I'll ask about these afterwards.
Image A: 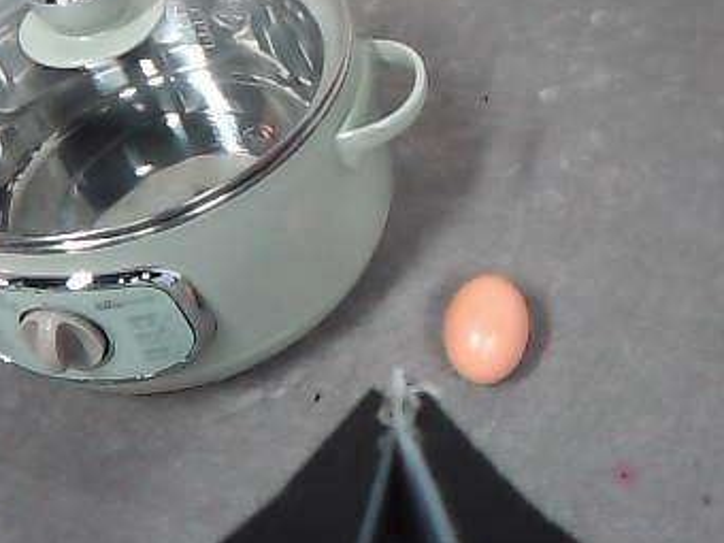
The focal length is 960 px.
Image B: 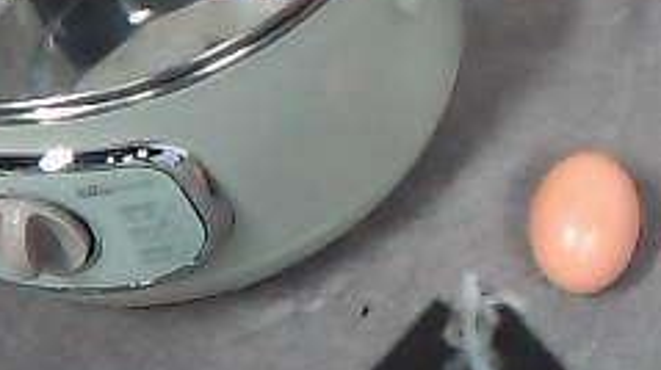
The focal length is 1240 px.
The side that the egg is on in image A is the right.
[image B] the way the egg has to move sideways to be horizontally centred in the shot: left.
